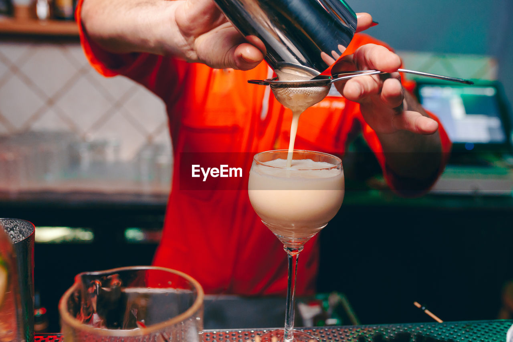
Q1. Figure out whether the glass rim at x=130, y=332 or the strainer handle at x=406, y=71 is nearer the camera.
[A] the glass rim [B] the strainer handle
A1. A

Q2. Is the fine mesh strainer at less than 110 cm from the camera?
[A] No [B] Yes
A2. B

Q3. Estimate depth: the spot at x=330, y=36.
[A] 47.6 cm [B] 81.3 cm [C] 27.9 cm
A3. A

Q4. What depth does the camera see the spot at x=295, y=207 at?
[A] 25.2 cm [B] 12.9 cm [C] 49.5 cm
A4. C

